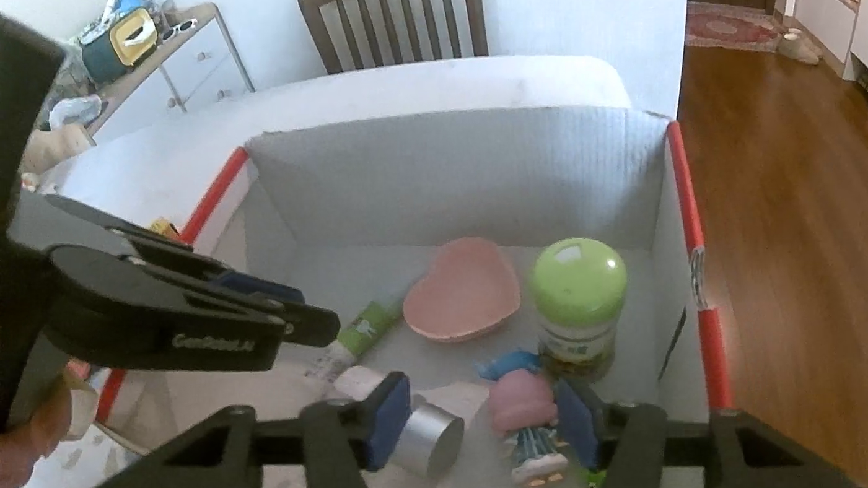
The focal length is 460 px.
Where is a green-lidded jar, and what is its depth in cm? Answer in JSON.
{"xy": [580, 275], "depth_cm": 20.1}
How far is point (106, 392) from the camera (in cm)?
17.1
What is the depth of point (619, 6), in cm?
100.9
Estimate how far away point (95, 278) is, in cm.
9.4
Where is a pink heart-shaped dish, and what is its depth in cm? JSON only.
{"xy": [469, 290], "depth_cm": 28.1}
